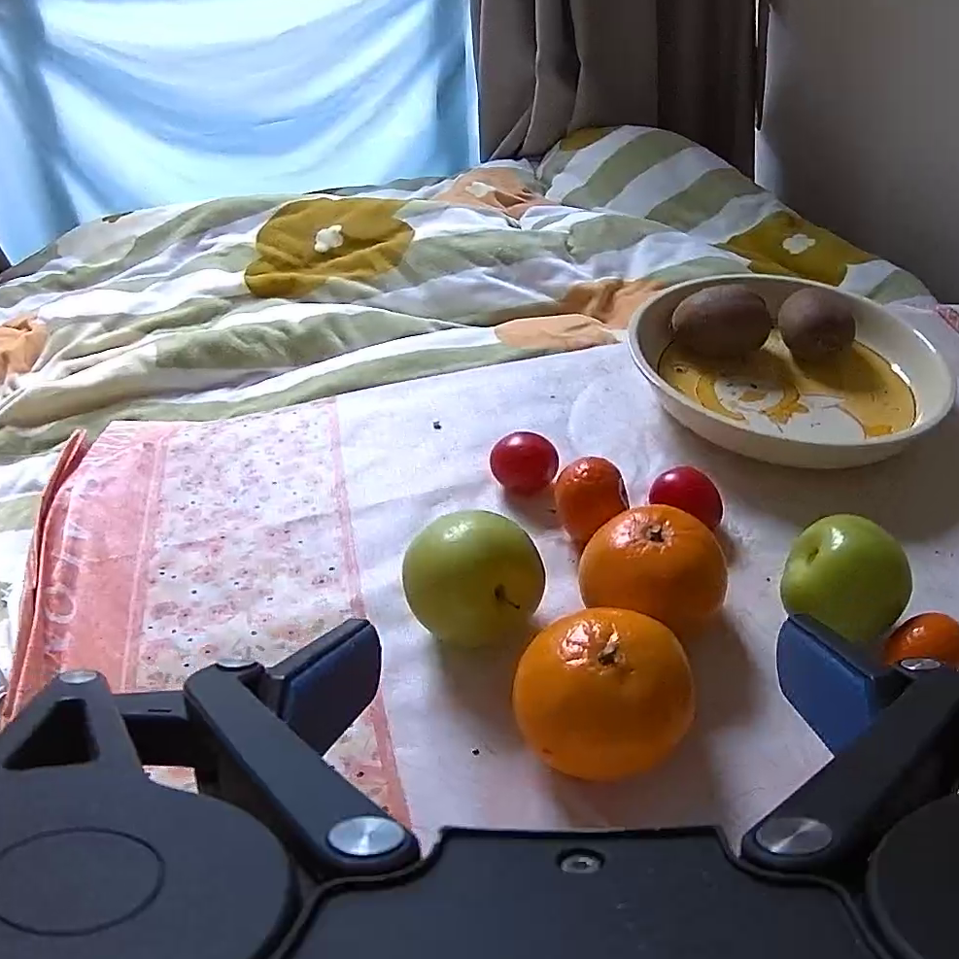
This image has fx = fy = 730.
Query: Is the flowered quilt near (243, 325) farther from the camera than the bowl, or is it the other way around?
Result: the flowered quilt
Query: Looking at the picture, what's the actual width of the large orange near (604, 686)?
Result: 6.0 cm
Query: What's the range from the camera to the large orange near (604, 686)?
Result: 22.0 cm
